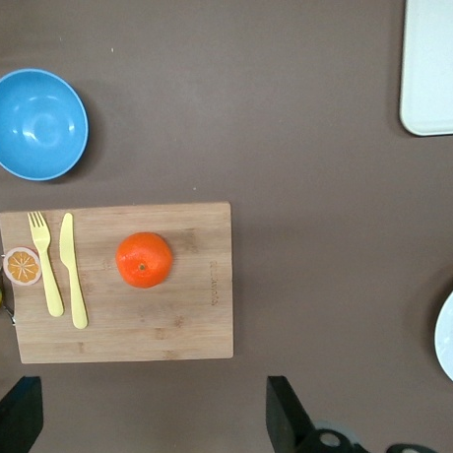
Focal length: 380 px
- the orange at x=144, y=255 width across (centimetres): 7.2
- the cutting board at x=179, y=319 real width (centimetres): 32.3
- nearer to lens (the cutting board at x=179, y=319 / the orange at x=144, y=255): orange
